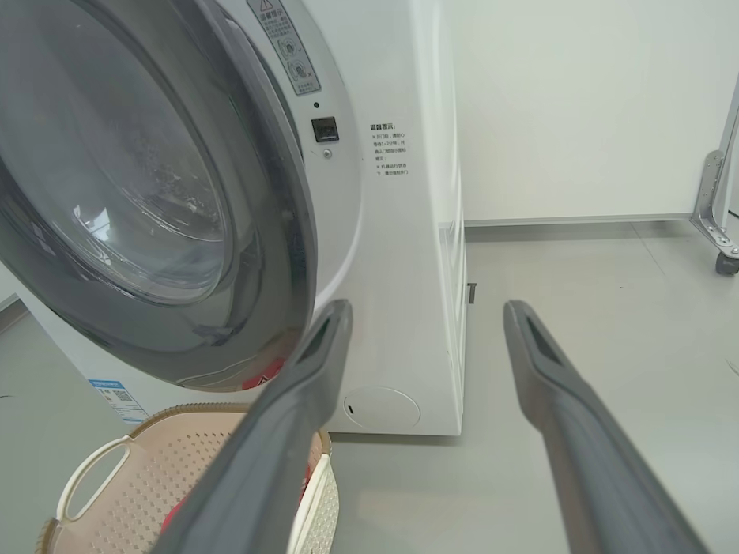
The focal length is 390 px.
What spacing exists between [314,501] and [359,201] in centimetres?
29.8

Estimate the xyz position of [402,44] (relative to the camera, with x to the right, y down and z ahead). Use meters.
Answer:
(0.025, -0.171, 0.296)

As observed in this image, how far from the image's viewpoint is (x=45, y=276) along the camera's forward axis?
468 millimetres

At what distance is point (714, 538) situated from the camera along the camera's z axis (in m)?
0.36

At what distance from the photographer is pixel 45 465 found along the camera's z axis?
677 millimetres

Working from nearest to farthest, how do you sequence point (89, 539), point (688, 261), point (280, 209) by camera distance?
point (280, 209) → point (89, 539) → point (688, 261)

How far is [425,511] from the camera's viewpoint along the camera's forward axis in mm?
472

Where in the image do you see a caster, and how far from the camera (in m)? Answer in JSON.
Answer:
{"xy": [727, 263], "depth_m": 0.722}

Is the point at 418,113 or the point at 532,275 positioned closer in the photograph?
the point at 418,113

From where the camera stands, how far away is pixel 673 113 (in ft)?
2.40

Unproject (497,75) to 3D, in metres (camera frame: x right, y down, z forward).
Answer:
(0.258, -0.406, 0.783)

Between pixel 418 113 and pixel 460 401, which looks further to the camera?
pixel 460 401

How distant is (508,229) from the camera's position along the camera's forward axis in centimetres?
107.1

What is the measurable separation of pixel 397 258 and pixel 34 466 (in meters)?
0.75

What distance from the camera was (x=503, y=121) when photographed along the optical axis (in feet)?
2.71

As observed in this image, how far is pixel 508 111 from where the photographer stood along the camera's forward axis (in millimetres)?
814

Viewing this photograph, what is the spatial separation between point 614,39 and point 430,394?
735 mm

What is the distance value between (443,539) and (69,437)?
690 mm
